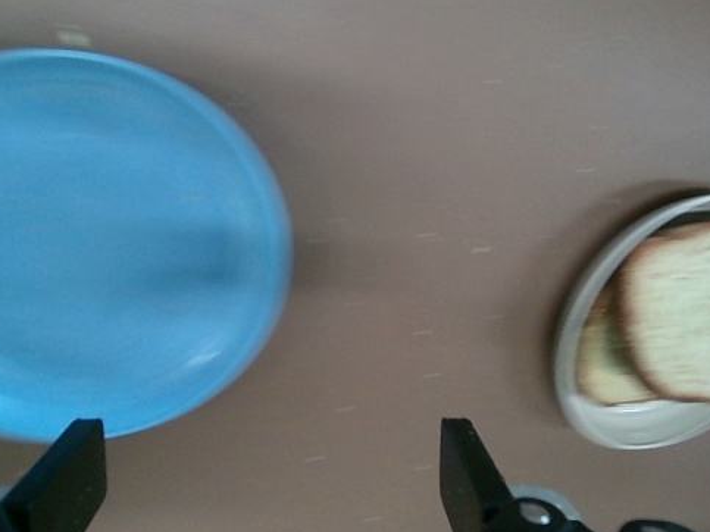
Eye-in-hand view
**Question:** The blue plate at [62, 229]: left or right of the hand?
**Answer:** left

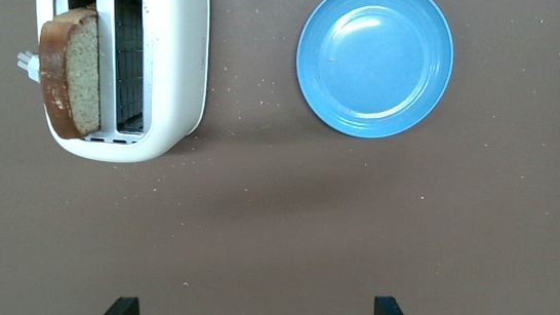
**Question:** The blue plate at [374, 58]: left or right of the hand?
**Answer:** right

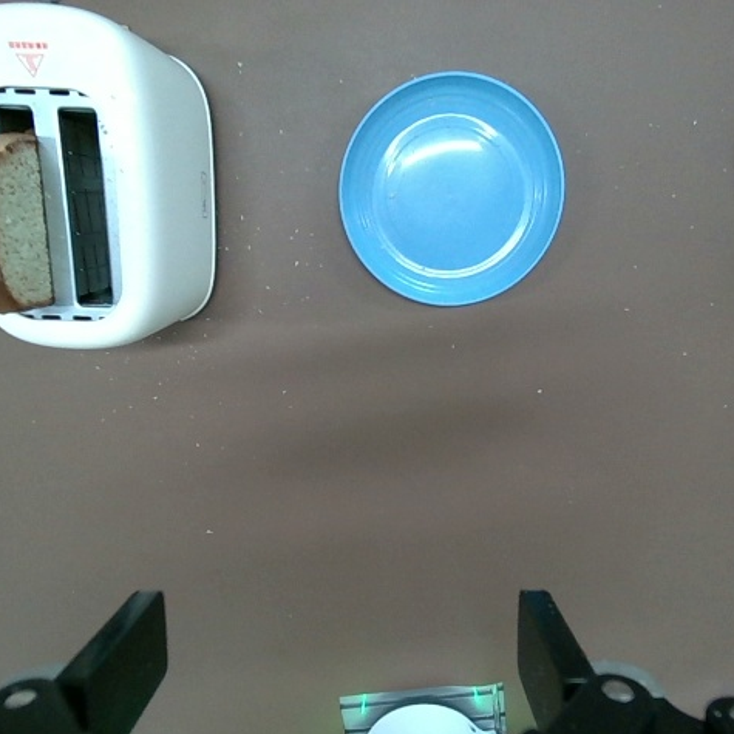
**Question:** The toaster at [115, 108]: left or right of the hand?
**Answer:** left

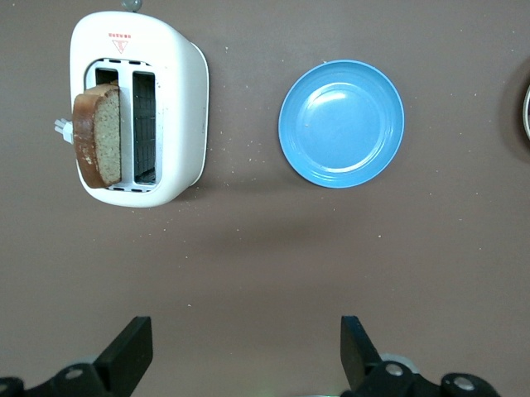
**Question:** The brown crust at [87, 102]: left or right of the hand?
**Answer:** left

